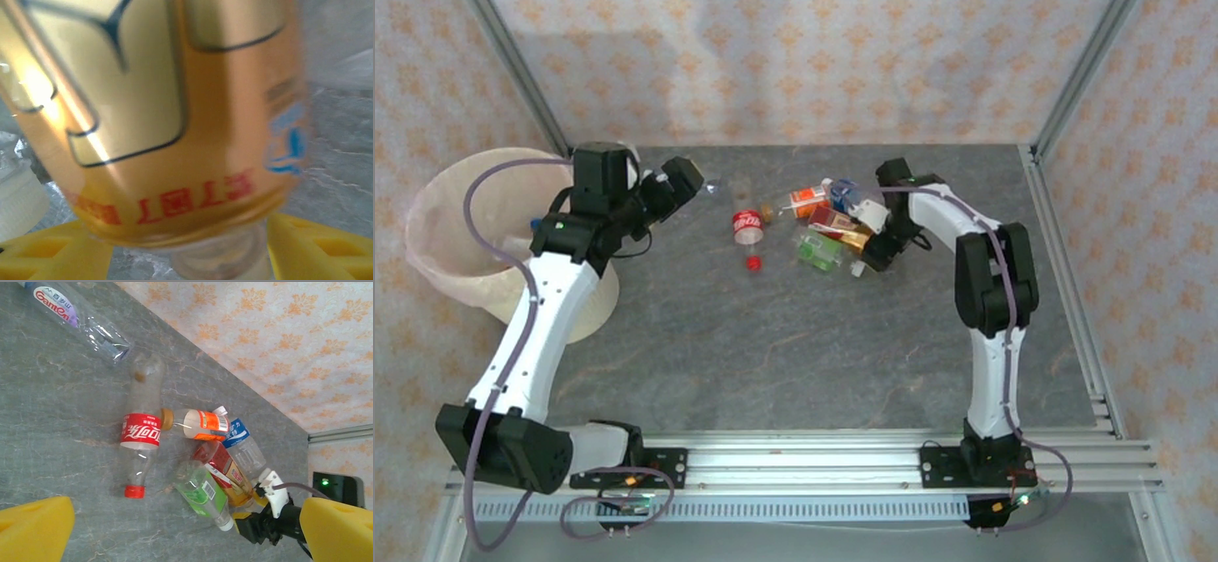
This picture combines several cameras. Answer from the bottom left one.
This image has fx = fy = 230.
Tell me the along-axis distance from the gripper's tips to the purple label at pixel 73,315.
0.290 metres
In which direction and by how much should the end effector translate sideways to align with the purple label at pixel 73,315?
Left by 0.164 metres
